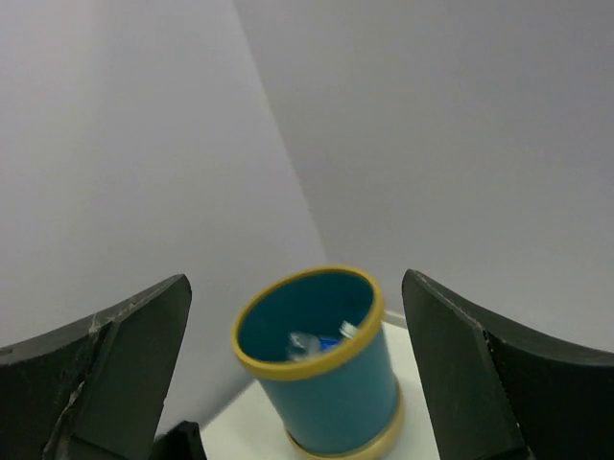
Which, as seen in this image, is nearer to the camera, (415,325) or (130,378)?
(130,378)

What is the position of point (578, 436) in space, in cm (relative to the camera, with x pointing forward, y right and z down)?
(5.7, 4.1, 3.1)

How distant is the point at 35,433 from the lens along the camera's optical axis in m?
0.07

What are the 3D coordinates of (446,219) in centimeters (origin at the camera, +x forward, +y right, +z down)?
(69.2, 25.2, -2.4)

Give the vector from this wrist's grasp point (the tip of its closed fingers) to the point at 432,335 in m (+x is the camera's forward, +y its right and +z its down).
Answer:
(-0.034, 0.043, 0.012)

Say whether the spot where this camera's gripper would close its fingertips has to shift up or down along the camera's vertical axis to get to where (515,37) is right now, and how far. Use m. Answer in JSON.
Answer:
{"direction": "up", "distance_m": 0.265}

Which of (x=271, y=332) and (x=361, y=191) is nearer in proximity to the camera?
(x=271, y=332)

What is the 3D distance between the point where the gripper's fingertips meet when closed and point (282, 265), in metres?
0.81

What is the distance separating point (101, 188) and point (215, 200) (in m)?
0.22

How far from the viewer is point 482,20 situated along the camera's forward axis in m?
0.49

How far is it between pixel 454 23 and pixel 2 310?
79.8 cm

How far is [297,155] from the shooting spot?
904 millimetres

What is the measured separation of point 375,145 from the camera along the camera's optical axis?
28.49 inches

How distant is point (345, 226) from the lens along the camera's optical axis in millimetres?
910

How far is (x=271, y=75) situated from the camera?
82.8cm

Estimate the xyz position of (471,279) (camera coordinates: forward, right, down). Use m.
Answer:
(0.718, 0.309, 0.089)

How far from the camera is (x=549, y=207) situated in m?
0.55

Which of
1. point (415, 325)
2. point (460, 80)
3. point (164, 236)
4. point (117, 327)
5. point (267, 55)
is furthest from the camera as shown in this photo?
point (267, 55)

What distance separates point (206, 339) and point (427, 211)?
540 millimetres

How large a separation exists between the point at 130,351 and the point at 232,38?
0.83 m

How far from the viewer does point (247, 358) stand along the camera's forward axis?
0.53 m

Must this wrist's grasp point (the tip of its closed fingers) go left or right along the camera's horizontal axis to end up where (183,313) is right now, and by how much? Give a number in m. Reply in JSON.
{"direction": "left", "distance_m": 0.042}

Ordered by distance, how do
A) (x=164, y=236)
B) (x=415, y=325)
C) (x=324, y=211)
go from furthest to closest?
(x=324, y=211) > (x=164, y=236) > (x=415, y=325)

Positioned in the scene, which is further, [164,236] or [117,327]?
[164,236]

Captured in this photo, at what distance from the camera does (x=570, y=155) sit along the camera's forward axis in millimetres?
495

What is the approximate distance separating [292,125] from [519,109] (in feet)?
1.60

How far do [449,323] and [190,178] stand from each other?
2.416 ft
